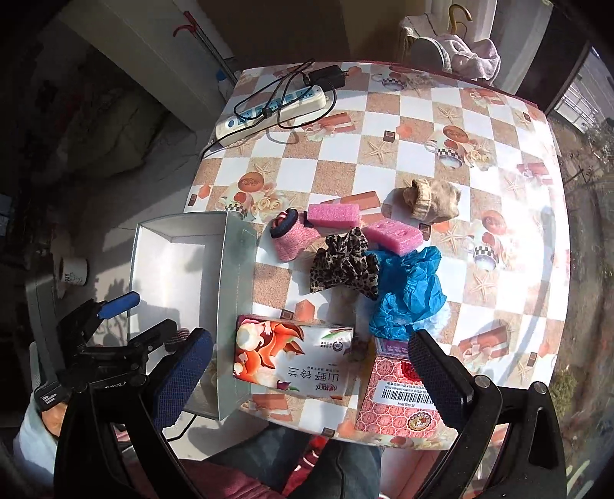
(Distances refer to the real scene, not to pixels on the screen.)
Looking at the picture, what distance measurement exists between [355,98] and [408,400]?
0.486m

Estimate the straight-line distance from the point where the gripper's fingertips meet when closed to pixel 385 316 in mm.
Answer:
151

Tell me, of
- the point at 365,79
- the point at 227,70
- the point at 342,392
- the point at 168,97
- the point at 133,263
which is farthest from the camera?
the point at 168,97

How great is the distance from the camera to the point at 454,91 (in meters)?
0.328

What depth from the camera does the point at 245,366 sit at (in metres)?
0.287

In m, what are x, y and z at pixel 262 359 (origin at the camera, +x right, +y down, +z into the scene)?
(-0.060, 0.125, 0.283)

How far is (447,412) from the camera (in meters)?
0.064

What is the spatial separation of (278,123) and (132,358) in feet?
1.355

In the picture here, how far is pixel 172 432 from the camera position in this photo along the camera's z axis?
0.983 meters

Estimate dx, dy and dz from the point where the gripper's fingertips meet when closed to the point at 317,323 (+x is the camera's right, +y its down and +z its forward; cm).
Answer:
(1.1, 5.3, 21.1)

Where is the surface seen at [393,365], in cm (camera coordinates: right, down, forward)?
(6.9, 8.6, 17.4)

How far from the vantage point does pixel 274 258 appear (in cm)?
36.8

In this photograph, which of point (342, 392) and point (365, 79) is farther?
point (365, 79)

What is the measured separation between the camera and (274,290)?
1.187 feet

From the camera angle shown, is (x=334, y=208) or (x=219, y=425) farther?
(x=219, y=425)

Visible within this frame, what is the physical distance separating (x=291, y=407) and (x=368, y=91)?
23.27 inches

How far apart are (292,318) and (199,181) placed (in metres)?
0.329

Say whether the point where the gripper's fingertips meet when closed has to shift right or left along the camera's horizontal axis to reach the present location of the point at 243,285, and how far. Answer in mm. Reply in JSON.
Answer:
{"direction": "left", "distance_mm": 97}

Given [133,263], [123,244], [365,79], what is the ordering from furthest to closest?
1. [123,244]
2. [365,79]
3. [133,263]

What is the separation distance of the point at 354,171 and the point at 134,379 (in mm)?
378

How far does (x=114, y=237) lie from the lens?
1268 millimetres

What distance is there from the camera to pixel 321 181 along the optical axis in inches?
14.53

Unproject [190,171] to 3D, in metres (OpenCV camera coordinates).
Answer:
(-0.668, -0.513, 1.146)

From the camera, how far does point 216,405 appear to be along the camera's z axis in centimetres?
29.3

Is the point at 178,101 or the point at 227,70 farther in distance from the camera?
the point at 178,101

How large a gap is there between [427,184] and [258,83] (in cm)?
45.0

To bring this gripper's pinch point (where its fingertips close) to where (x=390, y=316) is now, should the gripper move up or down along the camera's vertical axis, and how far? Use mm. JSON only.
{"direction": "down", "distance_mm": 26}
